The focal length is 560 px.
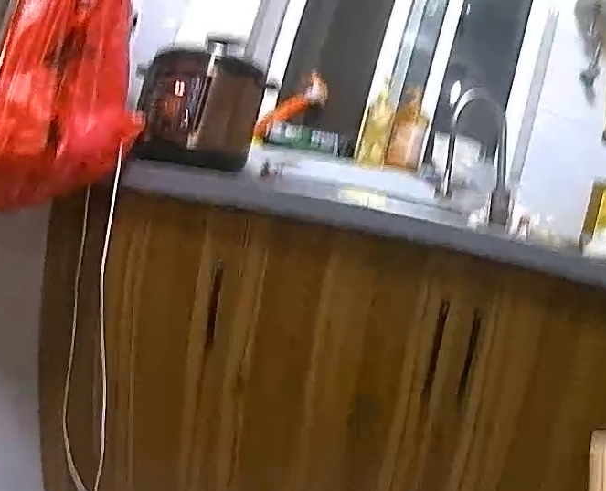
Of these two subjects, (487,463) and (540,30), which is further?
(540,30)

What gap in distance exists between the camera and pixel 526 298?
3.165ft

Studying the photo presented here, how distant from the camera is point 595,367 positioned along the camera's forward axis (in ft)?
3.132

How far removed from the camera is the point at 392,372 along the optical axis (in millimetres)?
996

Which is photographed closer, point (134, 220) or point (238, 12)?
point (134, 220)

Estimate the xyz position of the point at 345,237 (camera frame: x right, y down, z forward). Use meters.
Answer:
(0.073, -0.013, 0.993)

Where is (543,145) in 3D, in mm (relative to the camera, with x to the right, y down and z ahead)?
(660, -309, 1494)

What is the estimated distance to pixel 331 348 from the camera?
100.6 centimetres

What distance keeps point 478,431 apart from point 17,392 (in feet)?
2.996

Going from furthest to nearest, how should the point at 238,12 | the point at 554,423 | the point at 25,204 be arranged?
the point at 238,12, the point at 554,423, the point at 25,204

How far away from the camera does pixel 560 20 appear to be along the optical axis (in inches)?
57.62

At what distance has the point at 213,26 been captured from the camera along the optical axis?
1437mm

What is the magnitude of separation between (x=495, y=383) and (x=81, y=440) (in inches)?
33.50

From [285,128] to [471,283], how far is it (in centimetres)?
87.5

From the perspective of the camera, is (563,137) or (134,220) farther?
(563,137)

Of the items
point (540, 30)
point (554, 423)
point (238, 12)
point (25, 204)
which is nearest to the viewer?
point (25, 204)

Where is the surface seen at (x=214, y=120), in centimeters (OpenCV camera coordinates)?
(-19.1, -26.4, 115.2)

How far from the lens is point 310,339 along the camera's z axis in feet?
3.310

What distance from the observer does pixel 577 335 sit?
95.7 cm

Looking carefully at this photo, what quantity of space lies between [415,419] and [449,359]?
0.132 metres

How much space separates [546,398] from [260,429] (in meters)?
0.552

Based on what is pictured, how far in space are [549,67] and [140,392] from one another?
4.484 feet

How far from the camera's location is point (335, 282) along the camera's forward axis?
1.000 meters
